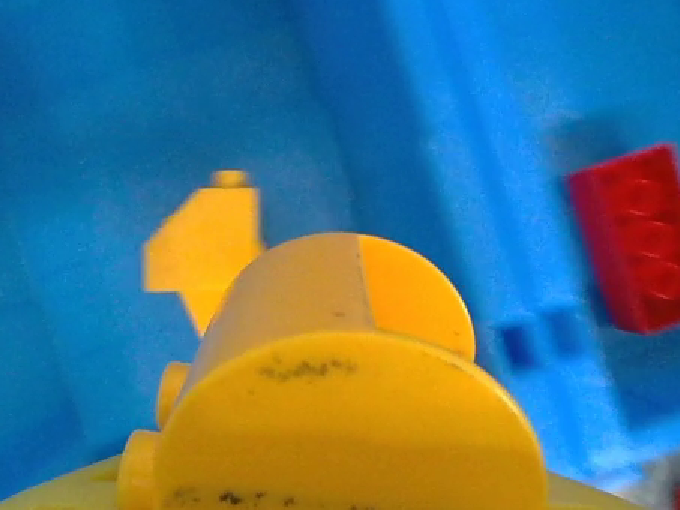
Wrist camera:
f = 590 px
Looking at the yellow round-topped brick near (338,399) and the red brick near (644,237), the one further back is the red brick.
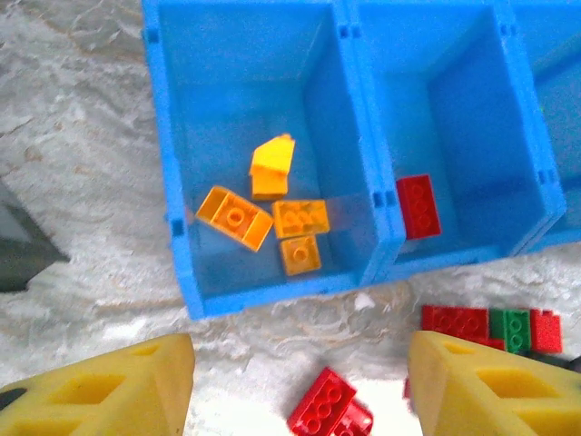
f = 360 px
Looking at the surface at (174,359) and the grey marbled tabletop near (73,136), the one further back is the grey marbled tabletop near (73,136).
